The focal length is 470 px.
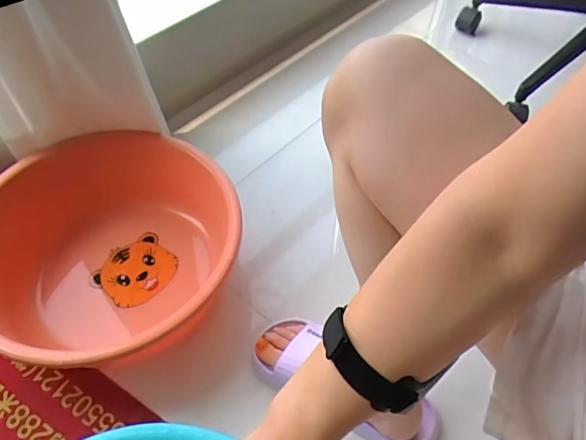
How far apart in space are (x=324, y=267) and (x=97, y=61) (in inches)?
50.86

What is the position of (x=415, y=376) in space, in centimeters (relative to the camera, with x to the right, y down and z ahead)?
(8.2, 10.6, 31.8)

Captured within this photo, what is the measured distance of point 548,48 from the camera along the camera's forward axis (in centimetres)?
137.7

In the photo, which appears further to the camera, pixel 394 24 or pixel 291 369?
pixel 394 24

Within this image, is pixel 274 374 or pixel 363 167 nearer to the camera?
pixel 363 167

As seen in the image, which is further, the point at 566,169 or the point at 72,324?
the point at 72,324

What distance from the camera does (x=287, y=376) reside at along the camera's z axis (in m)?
0.624

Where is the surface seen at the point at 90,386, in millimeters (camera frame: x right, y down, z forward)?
(-269, 221, 632)

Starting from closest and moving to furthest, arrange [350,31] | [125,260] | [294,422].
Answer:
[294,422]
[125,260]
[350,31]

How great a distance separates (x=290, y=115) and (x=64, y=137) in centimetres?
67.2

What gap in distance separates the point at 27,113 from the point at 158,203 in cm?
22.8

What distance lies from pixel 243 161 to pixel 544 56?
94.9cm

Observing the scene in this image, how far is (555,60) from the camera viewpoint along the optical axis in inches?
37.86

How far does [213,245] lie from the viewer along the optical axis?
28.53 inches

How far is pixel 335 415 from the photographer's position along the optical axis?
0.327 metres

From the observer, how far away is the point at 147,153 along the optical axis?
0.735 metres

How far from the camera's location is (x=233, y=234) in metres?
0.628

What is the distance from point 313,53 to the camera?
1.281 metres

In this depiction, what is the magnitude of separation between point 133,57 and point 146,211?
27.2 cm

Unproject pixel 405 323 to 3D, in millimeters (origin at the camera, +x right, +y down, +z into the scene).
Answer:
(72, 66, 303)

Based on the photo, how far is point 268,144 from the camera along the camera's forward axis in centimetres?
136.7

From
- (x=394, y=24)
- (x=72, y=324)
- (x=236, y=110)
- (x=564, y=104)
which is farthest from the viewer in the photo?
(x=394, y=24)

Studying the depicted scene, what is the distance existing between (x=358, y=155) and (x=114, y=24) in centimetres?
37.5
